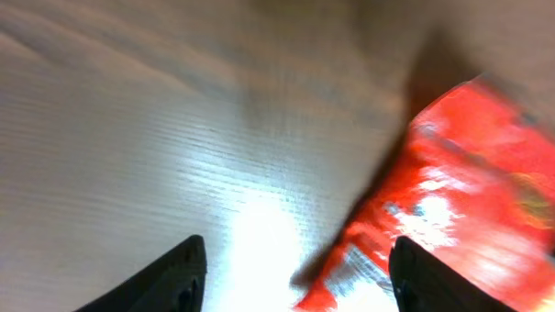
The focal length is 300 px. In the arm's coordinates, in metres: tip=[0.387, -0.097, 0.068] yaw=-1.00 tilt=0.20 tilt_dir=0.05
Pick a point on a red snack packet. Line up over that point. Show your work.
Red snack packet: pixel (478, 194)
Spot straight below the gripper: (280, 167)
Gap right in the image ≈ 0.096 m
Gap up in the image ≈ -0.004 m
Image right, in the arm's axes = (cos(yaw), sin(yaw)) = (cos(-1.00), sin(-1.00)) = (0.540, -0.841)
Image up, in the arm's axes = (-sin(yaw), cos(yaw)) = (0.841, 0.540)
Move = gap right * image right + gap up * image up = 0.096 * (0.540, -0.841) + (-0.004) * (0.841, 0.540) = (0.048, -0.083) m
Goal = tip + move = (0.387, -0.097) + (0.048, -0.083) = (0.435, -0.180) m
Distance to move = sqrt(0.048^2 + (-0.083)^2) = 0.096 m
Lined up already (within 0.02 m)? 0.096 >= 0.02, so no
